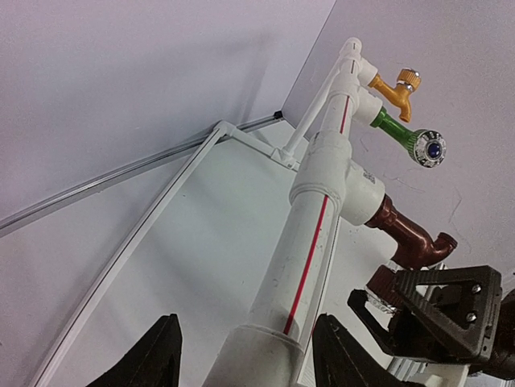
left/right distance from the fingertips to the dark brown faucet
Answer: right by 0.137 meters
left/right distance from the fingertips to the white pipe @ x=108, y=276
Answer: left by 0.252 meters
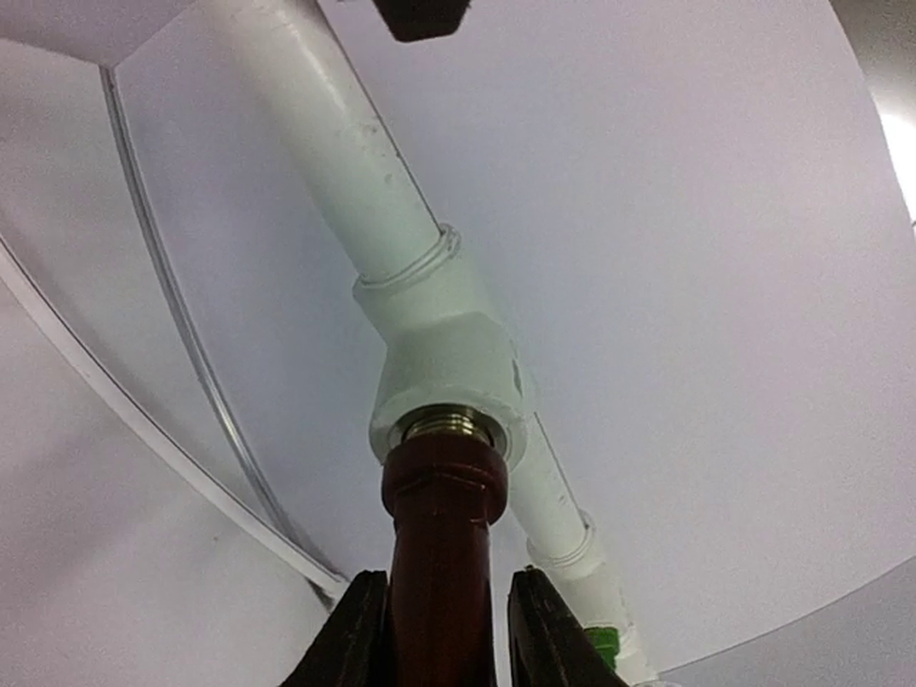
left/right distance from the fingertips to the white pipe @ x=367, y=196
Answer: left by 0.020 meters
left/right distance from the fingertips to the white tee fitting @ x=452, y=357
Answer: left by 0.001 meters
